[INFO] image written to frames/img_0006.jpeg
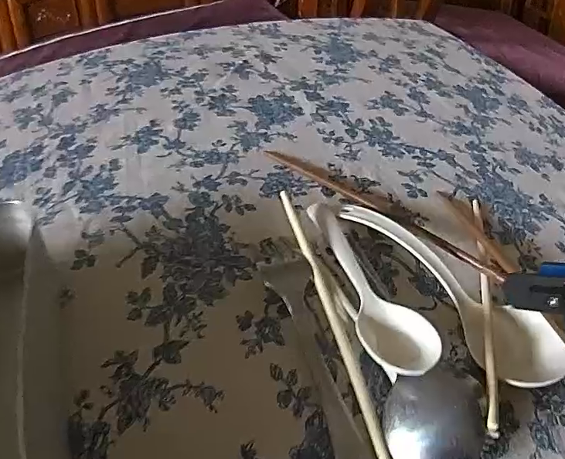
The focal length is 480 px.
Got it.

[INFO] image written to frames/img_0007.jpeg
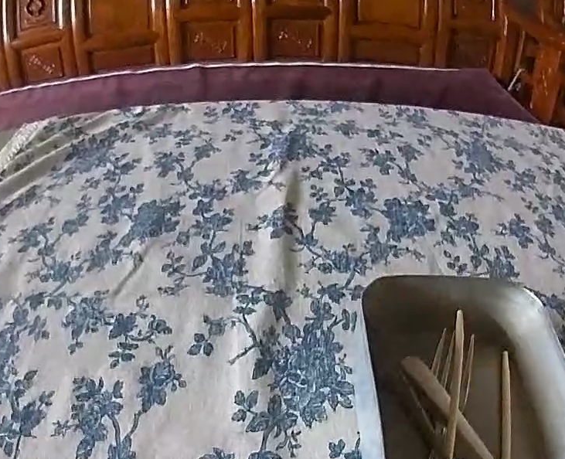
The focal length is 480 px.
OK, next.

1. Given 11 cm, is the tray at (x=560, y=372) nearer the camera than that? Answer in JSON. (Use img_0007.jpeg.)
{"answer": false}
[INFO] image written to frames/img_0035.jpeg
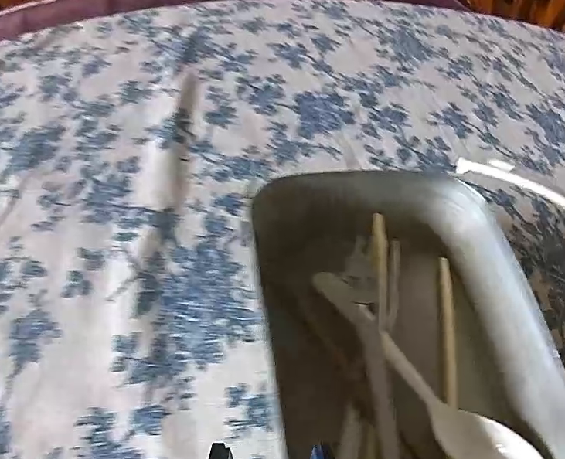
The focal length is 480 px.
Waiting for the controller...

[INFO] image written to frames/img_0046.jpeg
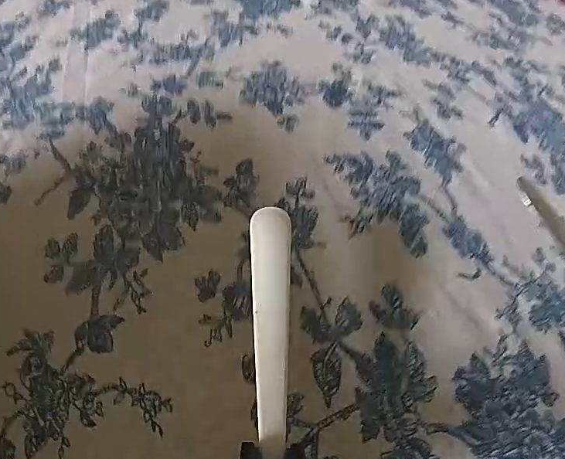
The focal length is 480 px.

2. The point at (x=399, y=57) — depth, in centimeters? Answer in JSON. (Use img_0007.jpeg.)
{"answer_cm": 121.8}
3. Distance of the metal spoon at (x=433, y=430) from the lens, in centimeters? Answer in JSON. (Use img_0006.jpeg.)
{"answer_cm": 17.5}
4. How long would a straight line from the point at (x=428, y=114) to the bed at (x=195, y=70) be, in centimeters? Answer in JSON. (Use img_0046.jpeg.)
{"answer_cm": 12.5}
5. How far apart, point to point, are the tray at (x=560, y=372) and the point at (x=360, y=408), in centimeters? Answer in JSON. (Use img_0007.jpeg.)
{"answer_cm": 12.4}
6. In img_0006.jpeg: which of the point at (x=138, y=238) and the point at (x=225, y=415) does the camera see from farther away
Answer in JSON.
{"answer": "point at (x=138, y=238)"}
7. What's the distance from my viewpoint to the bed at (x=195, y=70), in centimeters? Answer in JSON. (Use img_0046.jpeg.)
{"answer_cm": 25.0}
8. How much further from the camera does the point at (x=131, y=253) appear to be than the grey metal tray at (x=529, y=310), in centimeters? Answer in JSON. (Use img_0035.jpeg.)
{"answer_cm": 7.8}
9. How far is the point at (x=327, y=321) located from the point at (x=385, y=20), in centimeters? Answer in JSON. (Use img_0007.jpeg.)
{"answer_cm": 109.3}
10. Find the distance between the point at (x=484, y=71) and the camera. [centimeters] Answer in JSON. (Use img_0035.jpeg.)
{"answer_cm": 46.2}
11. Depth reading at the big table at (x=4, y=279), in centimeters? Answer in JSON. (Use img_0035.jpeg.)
{"answer_cm": 25.2}
